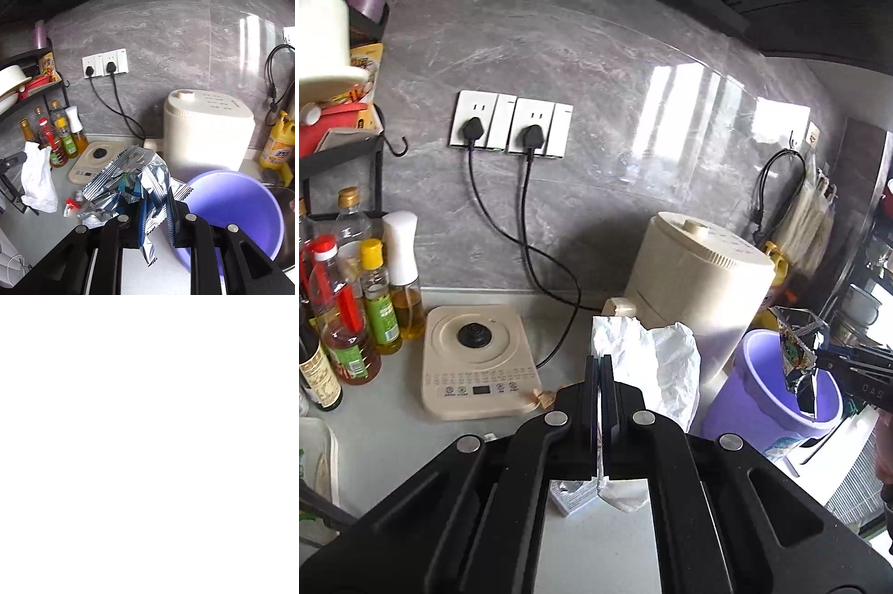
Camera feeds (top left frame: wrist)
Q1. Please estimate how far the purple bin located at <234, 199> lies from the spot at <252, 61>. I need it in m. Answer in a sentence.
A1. Measured point to point, the purple bin located at <234, 199> and the spot at <252, 61> are 0.413 metres apart.

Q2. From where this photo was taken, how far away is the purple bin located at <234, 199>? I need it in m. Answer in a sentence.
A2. From where the picture was taken, the purple bin located at <234, 199> is about 0.230 metres away.

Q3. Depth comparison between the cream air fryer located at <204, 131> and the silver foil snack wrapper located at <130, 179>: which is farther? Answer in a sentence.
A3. Checking the cream air fryer located at <204, 131> against the silver foil snack wrapper located at <130, 179>, the farther from the camera turns out to be the cream air fryer.

